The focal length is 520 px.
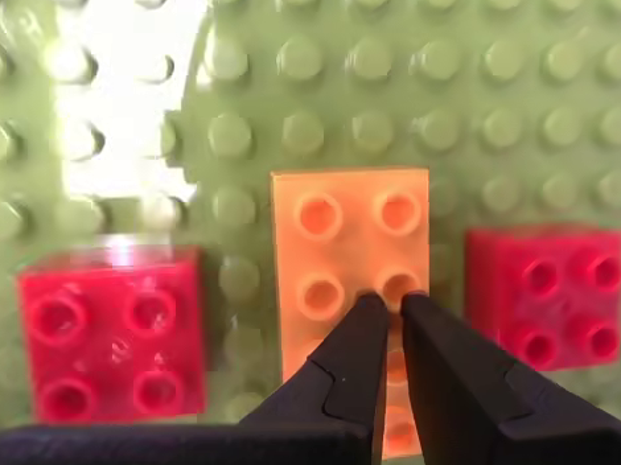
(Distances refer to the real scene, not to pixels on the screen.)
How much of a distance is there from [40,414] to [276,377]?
0.165 feet

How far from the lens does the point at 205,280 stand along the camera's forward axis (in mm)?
123

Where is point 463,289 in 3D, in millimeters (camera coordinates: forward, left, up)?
(130, -39, -15)

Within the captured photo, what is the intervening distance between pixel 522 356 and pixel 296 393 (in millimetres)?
69

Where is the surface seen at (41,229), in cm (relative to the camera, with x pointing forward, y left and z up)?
(11.8, 5.8, 0.1)

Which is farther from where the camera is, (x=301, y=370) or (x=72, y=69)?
(x=72, y=69)

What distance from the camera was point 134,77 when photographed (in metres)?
0.11

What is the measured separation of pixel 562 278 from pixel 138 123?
9.8cm

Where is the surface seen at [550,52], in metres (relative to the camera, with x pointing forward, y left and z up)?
(0.119, -0.057, 0.043)

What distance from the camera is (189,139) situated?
11.7cm

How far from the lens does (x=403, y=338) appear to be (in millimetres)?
102

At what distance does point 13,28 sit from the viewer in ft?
0.36

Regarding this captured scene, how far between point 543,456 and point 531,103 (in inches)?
3.82

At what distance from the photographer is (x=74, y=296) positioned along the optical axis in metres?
0.10

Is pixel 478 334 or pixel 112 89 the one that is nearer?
pixel 478 334

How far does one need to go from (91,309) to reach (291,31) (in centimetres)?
7.1

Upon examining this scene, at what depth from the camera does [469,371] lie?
0.07 meters

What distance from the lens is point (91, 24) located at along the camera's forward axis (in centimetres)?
11.1

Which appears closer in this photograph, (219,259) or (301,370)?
(301,370)

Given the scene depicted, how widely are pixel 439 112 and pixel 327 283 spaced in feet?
0.16

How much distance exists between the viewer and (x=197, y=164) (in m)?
0.12
